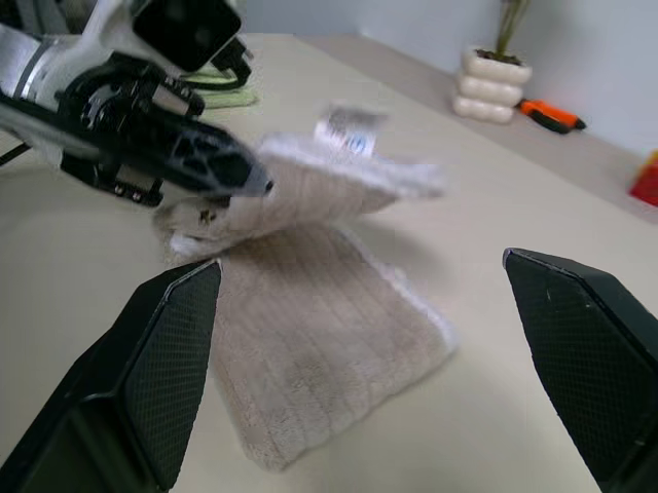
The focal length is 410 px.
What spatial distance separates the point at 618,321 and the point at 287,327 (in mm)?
186

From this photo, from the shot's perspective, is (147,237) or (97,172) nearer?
(97,172)

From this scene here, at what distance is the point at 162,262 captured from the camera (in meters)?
0.259

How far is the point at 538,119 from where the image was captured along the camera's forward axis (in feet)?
2.008

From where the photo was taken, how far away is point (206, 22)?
190 mm

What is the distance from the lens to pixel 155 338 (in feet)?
0.215

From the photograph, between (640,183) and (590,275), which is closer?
(590,275)

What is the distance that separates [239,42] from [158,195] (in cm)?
9.4

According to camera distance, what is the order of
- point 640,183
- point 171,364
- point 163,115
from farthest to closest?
point 640,183 → point 163,115 → point 171,364

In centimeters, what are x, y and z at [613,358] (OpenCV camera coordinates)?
(4.6, 1.8, 6.4)

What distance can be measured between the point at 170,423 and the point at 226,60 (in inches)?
8.03

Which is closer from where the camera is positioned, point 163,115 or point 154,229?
point 163,115

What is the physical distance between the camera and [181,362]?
7.4cm

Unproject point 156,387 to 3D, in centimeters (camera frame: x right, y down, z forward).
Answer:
(-2.7, 2.3, 6.5)

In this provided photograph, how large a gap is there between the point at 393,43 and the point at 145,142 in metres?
0.786

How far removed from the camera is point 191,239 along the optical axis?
0.837 feet

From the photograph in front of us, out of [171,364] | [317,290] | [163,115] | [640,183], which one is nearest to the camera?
[171,364]

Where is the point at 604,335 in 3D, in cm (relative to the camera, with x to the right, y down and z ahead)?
(4.6, 1.5, 6.6)

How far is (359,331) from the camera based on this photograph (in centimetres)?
24.0

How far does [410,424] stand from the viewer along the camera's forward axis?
0.200 meters

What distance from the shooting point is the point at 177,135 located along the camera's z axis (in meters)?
0.155

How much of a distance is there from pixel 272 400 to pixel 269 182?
0.110 meters
